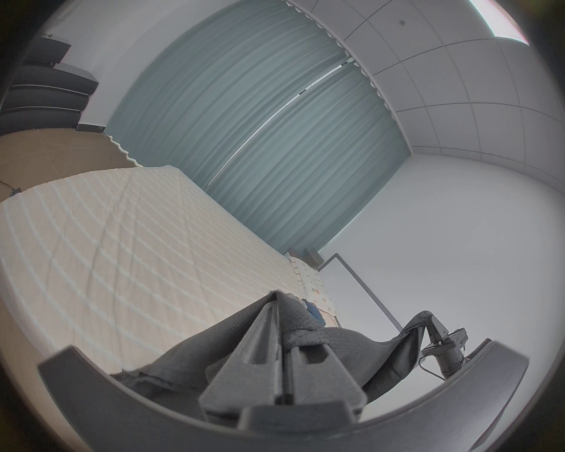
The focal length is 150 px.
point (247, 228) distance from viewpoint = 1.48 m
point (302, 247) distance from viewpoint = 2.11 m
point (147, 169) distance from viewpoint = 0.77 m
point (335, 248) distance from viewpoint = 1.98 m
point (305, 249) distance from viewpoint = 2.15 m
